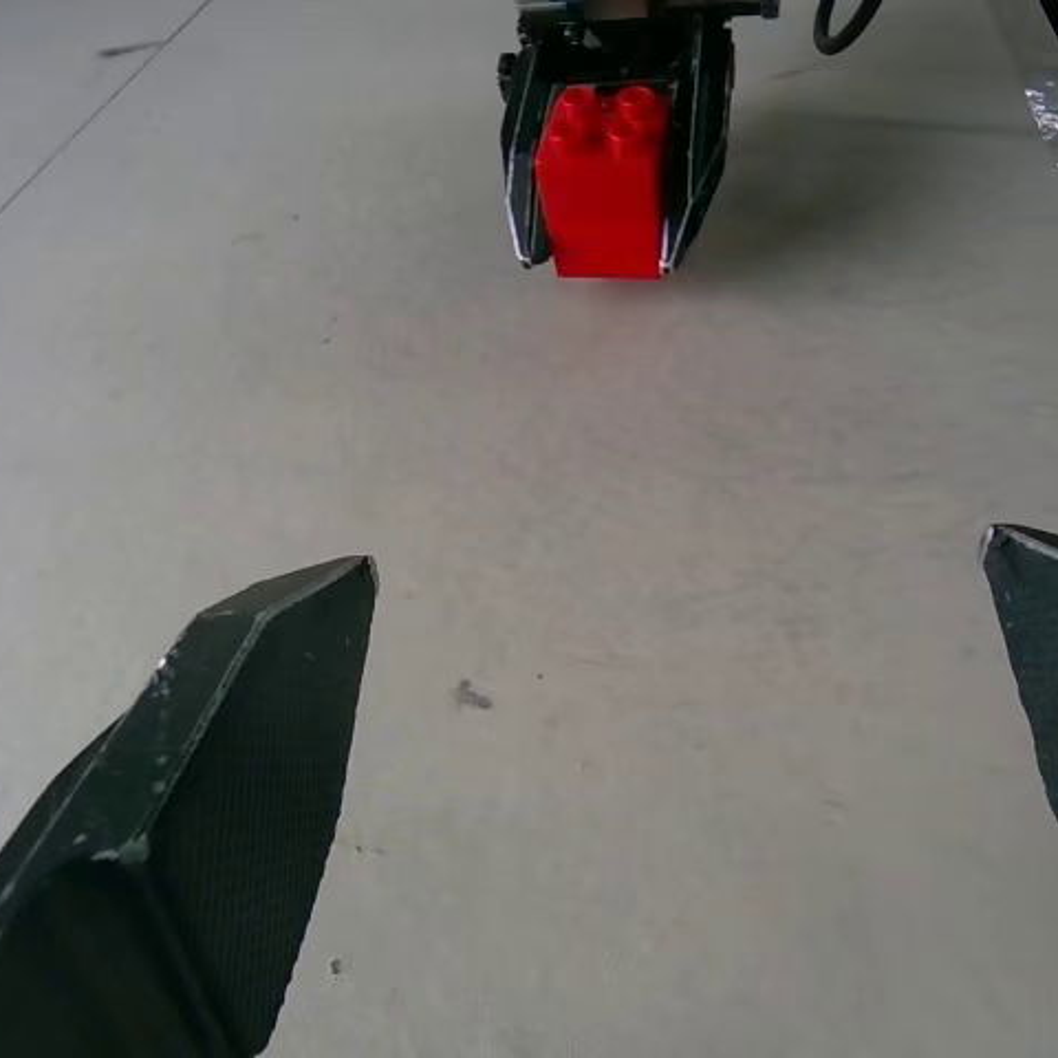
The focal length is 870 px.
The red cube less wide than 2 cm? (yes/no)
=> no
